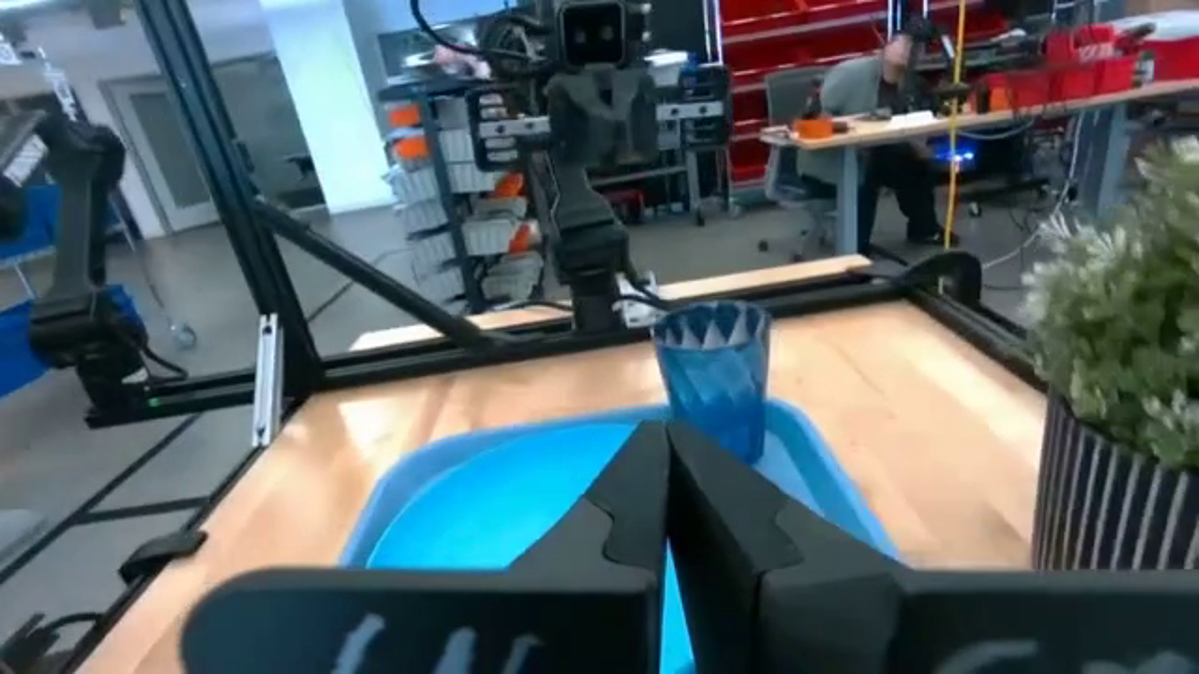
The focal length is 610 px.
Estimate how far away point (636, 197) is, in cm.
406.6
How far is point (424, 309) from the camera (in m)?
0.675
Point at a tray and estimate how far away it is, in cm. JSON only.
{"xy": [431, 485], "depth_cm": 44.5}
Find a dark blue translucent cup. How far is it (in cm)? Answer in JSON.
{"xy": [705, 358], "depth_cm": 41.1}
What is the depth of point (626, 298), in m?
0.707
